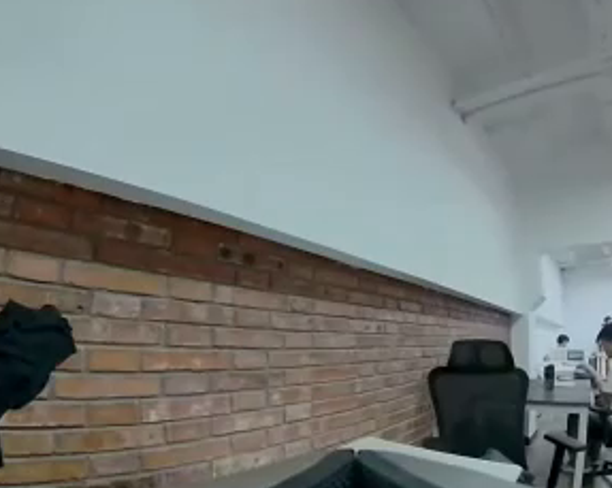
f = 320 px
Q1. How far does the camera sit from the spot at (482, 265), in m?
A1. In this image, the depth of the spot at (482, 265) is roughly 1.90 m.

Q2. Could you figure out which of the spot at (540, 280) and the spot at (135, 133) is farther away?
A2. Of the spot at (540, 280) and the spot at (135, 133), the one farther from the camera is the spot at (540, 280).

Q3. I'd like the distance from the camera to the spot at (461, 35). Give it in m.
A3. Looking through the camera, the spot at (461, 35) is about 1.81 m away.

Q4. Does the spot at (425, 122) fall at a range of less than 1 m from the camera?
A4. No

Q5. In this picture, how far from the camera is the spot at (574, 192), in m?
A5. The estimated depth of the spot at (574, 192) from the camera is 2.49 m.

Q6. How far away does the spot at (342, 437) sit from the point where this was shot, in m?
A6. The spot at (342, 437) is at a depth of 1.03 m.

